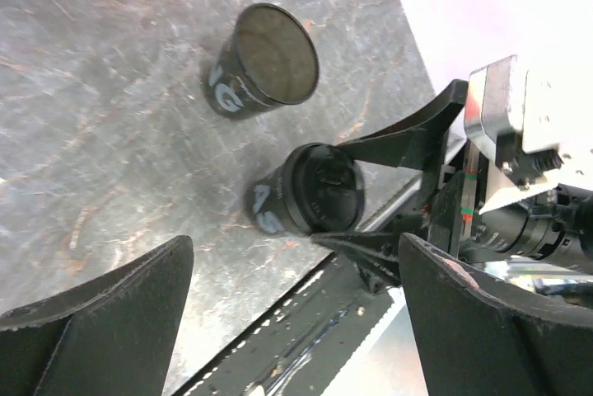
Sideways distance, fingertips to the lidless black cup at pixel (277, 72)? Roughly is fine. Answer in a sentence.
I'd say 19mm left.

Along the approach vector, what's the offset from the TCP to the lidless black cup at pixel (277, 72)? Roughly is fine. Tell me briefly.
About 253mm.

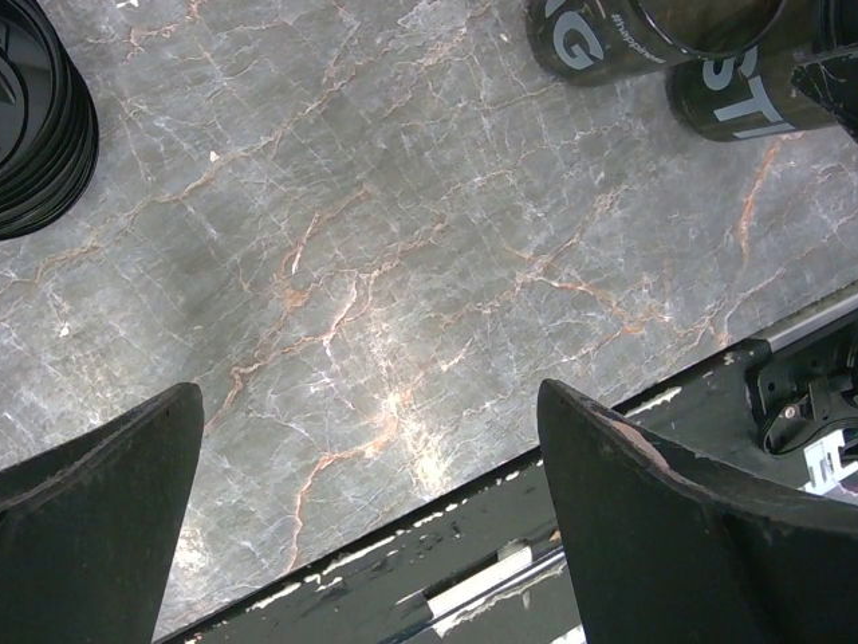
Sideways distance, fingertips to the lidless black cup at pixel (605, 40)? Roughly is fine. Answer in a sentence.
I'd say 107mm right.

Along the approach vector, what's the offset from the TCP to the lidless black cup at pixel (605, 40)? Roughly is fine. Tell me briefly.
About 183mm.

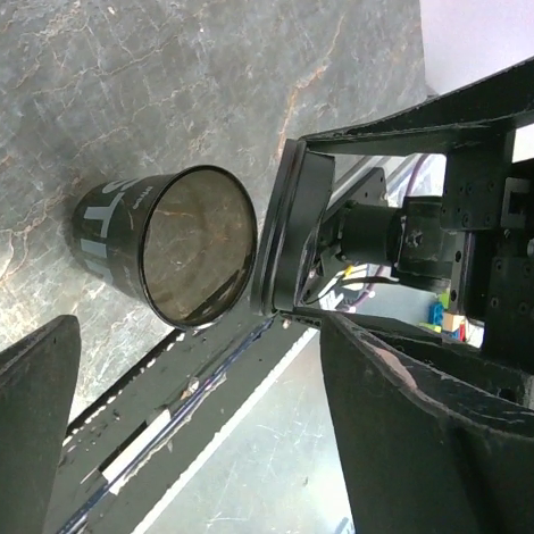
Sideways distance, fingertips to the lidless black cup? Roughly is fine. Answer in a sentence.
I'd say 25mm left.

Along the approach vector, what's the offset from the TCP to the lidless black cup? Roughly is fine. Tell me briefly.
About 161mm.

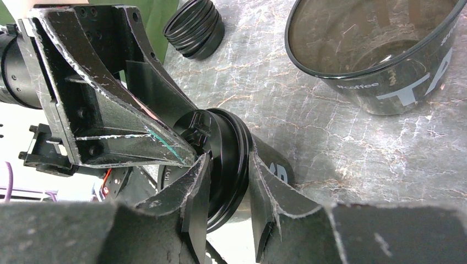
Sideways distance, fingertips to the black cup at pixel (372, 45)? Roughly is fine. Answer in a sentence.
I'd say 119mm right.

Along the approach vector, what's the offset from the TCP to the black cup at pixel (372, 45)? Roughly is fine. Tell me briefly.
About 101mm.

